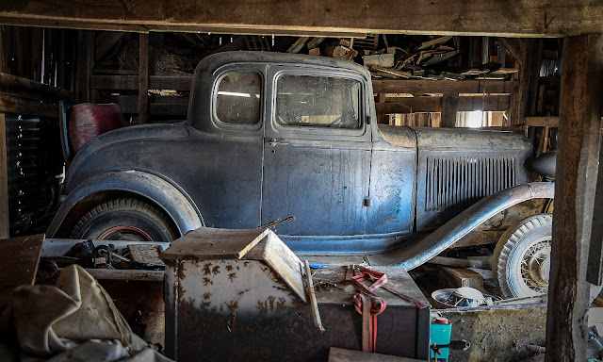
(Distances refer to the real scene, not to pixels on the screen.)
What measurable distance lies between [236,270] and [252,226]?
6.04ft

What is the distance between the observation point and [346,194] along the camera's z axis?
13.5ft

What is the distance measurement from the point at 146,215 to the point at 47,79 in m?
3.22

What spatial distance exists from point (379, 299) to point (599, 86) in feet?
5.30

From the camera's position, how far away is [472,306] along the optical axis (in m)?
3.38

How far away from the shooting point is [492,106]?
269 inches

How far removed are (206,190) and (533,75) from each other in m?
4.23

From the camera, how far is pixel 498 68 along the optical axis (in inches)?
259

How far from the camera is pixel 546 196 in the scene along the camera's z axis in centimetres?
412

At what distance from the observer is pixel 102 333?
187cm

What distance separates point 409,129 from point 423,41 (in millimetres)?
3447

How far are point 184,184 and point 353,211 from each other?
152 cm

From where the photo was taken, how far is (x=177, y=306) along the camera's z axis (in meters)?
2.21

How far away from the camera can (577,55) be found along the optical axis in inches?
95.3

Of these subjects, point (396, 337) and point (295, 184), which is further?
point (295, 184)

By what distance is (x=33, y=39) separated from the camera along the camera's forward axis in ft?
17.7

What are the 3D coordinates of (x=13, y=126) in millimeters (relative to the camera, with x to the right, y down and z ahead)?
(-2899, -546, 4598)

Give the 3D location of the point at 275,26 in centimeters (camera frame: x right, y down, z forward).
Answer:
(-14, -81, 240)

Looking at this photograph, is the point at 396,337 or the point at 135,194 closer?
the point at 396,337

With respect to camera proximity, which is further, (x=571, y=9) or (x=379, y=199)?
(x=379, y=199)

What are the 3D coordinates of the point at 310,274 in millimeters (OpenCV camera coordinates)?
(48, 502, 2443)
